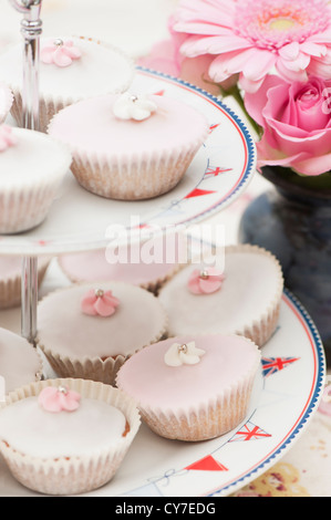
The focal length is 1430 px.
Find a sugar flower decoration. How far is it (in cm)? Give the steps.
Pixel: (133, 107)
Edge pixels: (113, 106), (156, 107)
Apparent span = √((156 − 113)² + (107 − 106)²) = 43 px
True span ≈ 2.0 cm
Depth = focal length × true span / apparent span = 1430 × 2.0 / 43 = 66.5 cm
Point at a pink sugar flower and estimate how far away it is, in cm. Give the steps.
Pixel: (59, 399)
Edge pixels: (38, 397), (79, 402)
Apparent span = √((79 − 38)² + (402 − 397)²) = 41 px
True span ≈ 1.9 cm
Depth = focal length × true span / apparent span = 1430 × 1.9 / 41 = 66.3 cm
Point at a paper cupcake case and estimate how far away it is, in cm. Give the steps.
Pixel: (132, 172)
Edge pixels: (74, 175), (187, 167)
Apparent span = √((187 − 74)² + (175 − 167)²) = 113 px
True span ≈ 5.2 cm
Depth = focal length × true span / apparent span = 1430 × 5.2 / 113 = 65.8 cm
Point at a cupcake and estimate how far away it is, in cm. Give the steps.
Pixel: (130, 143)
Edge pixels: (50, 134), (203, 142)
Apparent span = √((203 − 50)² + (142 − 134)²) = 153 px
True span ≈ 7.1 cm
Depth = focal length × true span / apparent span = 1430 × 7.1 / 153 = 66.4 cm
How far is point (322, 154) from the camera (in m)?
0.727
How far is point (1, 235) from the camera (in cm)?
63.0
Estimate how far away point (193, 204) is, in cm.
64.9
